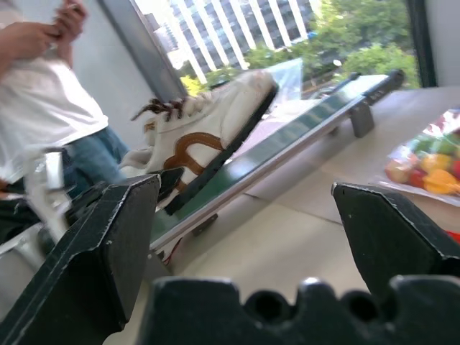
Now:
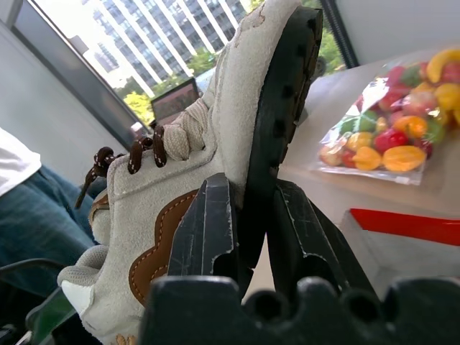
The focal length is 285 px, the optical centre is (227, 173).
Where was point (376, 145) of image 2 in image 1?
[455, 170]
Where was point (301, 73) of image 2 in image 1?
moved
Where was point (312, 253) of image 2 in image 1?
on the gripper
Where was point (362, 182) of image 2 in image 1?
[429, 205]
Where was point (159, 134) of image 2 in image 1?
moved
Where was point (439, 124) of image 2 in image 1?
out of view
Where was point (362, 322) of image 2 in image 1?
on the gripper
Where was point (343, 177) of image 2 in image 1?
[407, 196]
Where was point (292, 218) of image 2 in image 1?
on the gripper
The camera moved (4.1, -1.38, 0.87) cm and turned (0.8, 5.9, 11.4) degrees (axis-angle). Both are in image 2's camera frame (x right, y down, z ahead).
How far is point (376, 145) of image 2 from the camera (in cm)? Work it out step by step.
Same point in image 1: (455, 170)
Lens distortion: small
With the camera's turn undone = (455, 170) rotated by (-0.8, -5.9, -11.4) degrees = (406, 135)
Shift in x = 406 - 376 = 30 px
Pixels from centre = 406 - 227 = 179 px
Depth = (focal length × move right - pixels from centre × move ahead) / shift = (285 × 4.1 - 179 × 0.87) / 30 = (1168.5 - 155.73) / 30 = 1012.77 / 30 = 33.8 cm
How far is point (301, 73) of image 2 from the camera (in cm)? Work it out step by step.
Same point in image 1: it moved, so can't triangulate
Estimated depth ≈ 8.8 cm
